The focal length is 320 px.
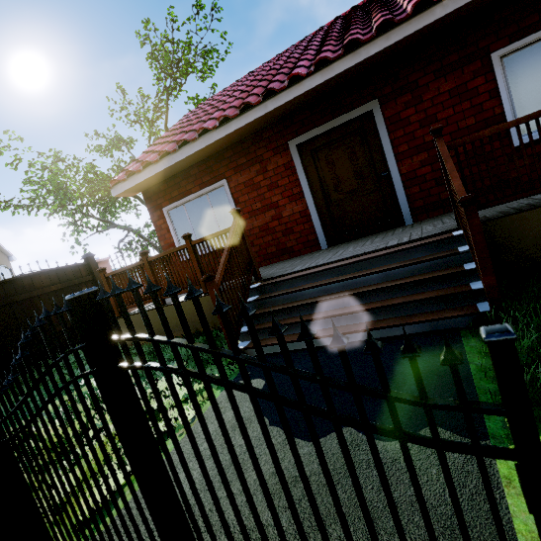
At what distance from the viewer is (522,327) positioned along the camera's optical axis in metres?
2.34

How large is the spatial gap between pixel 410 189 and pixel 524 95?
196cm

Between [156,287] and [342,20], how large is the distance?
9.83 meters

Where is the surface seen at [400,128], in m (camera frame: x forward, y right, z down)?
(5.38, 2.22, -2.44)

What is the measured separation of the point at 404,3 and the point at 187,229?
19.7ft

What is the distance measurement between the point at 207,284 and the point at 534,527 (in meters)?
3.37

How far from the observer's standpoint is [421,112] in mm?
5194

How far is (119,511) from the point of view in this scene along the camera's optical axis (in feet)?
5.07

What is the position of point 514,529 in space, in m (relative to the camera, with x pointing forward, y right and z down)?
(1.30, 1.00, 1.06)

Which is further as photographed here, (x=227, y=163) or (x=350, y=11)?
(x=350, y=11)

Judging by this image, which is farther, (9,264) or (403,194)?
(9,264)

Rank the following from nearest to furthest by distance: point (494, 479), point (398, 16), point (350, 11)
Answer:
point (494, 479)
point (398, 16)
point (350, 11)

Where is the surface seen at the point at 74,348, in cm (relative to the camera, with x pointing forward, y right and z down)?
(136, -83, 33)

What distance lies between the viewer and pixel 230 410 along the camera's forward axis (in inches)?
116

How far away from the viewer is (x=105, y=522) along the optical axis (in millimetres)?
1634

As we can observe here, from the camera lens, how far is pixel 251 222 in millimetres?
6991

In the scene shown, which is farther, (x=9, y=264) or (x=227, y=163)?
(x=9, y=264)

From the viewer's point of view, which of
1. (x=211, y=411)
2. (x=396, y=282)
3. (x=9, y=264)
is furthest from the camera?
(x=9, y=264)

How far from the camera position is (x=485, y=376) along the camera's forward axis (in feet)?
7.20

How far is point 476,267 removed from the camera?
307 cm

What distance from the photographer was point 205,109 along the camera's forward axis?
849 centimetres

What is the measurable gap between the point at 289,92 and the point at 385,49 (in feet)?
5.19

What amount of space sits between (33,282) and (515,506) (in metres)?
9.47
